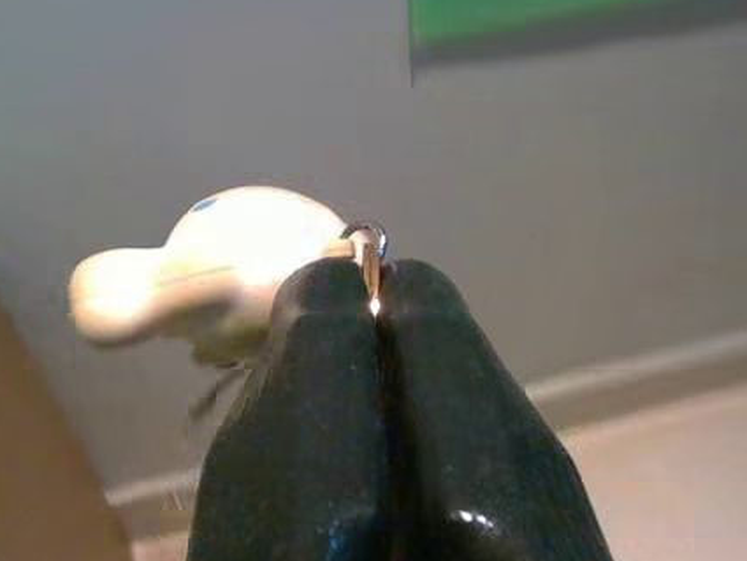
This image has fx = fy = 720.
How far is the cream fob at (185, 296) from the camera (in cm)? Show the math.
Actual size ≈ 4.2 cm
Opposite edges: (95, 342), (340, 220)
Size in the image = √((340 - 95)² + (342 - 220)²) = 274 px
Distance from the camera = focal length · actual size / size in the image = 720 · 4.2 / 274 = 11.0 cm
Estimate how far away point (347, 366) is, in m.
0.068
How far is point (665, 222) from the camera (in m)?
0.800
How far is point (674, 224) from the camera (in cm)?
80.5
